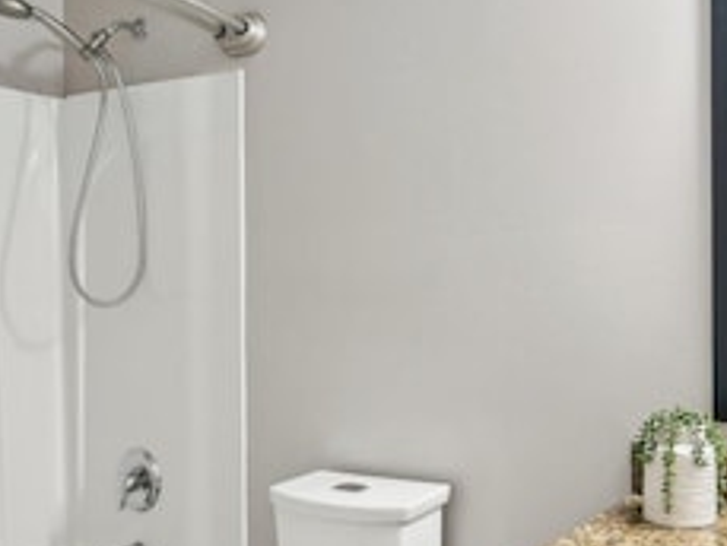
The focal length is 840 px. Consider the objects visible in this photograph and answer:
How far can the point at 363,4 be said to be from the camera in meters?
2.02

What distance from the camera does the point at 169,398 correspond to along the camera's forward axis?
7.90ft

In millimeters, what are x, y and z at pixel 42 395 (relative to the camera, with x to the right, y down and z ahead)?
(-871, 355, 2601)

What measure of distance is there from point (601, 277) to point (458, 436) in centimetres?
49

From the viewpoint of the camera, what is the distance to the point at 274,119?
2187 mm

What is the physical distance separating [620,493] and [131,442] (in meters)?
1.44

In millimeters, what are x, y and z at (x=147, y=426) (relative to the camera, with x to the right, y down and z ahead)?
(-560, 428, 2452)

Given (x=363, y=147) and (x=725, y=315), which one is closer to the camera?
(x=725, y=315)

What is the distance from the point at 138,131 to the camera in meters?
2.47

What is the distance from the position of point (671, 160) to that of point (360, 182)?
29.8 inches

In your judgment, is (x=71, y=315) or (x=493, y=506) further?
(x=71, y=315)

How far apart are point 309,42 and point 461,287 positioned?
0.73 meters

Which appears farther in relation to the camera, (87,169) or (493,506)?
(87,169)

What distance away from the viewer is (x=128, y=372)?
2505 mm

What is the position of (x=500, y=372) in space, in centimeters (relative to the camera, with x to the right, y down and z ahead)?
(30, 22, 179)

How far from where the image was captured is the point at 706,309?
1.50 m

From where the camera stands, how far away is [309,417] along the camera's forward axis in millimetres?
2116

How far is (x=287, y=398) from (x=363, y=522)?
0.47m

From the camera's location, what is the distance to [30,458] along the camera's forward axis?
8.40ft

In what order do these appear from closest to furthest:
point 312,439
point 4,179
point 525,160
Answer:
point 525,160 → point 312,439 → point 4,179

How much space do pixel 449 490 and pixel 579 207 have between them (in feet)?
2.24

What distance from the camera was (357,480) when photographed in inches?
76.3

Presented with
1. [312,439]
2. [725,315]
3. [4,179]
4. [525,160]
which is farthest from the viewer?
[4,179]
